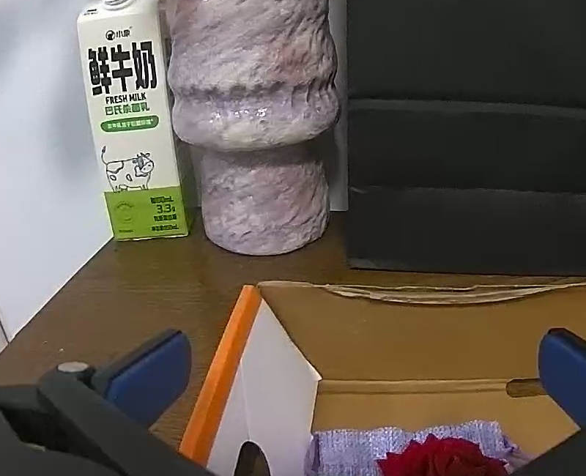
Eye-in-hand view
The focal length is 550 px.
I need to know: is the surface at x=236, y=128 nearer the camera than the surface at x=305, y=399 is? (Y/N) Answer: N
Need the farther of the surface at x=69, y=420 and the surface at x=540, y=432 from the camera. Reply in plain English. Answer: The surface at x=540, y=432 is farther.
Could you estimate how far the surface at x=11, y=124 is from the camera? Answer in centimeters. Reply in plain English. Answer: Close to 60.9 cm.
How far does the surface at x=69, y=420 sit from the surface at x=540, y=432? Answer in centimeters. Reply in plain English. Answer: Best guess: 24.7 cm.
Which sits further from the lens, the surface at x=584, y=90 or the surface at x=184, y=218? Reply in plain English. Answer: The surface at x=184, y=218, it's more distant.
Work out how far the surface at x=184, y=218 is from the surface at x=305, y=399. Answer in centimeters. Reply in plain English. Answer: Approximately 25.5 cm.
